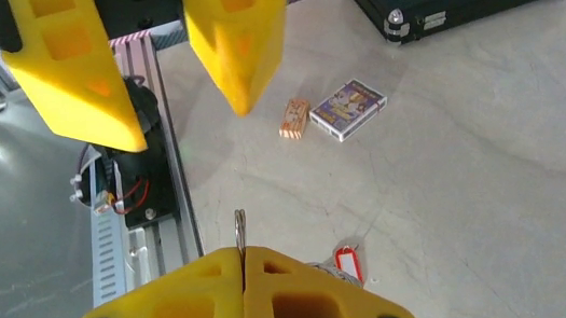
### Is the width of the small card box at [347, 108] shorter than 5 cm? Answer yes or no.
No.

### For the small card box at [347, 108] to reach the location of the little wooden block at [297, 118], what distances along the camera's left/right, up/down and forward/back are needed? Answer in centimetres. Positive means right and down and forward.
-7, 1, 1

